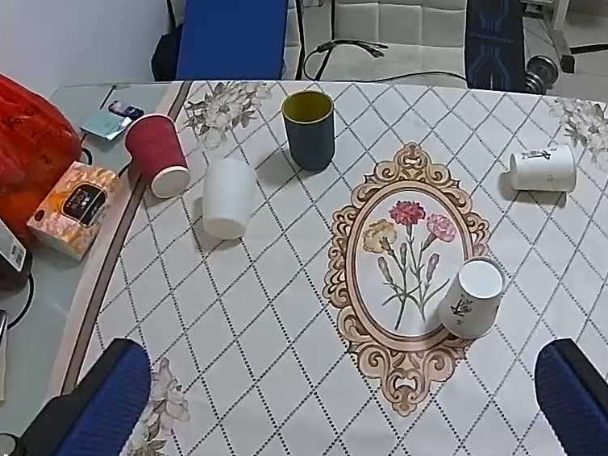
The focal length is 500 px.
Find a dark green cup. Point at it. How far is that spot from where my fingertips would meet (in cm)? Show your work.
Where the fingertips would meet: pixel (339, 326), depth ~ 13.1 cm
Dark green cup: pixel (309, 130), depth ~ 68.4 cm
Ahead = object depth - fingertip depth = 68.4 - 13.1 = 55.3 cm
Right of the fingertips ~ -4.4 cm
Down from the fingertips ~ -12.8 cm
Distance = sqrt(ahead**2 + right**2 + down**2) = sqrt(55.3**2 + (-4.4)**2 + (-12.8)**2) = 56.9 cm
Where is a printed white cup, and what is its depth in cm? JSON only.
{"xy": [470, 300], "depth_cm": 52.1}
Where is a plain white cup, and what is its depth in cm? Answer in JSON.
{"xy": [226, 197], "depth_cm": 65.4}
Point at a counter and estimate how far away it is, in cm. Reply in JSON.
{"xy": [256, 379], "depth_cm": 55.0}
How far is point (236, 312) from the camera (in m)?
0.61
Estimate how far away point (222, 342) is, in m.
0.58
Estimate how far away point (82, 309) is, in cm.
61.0
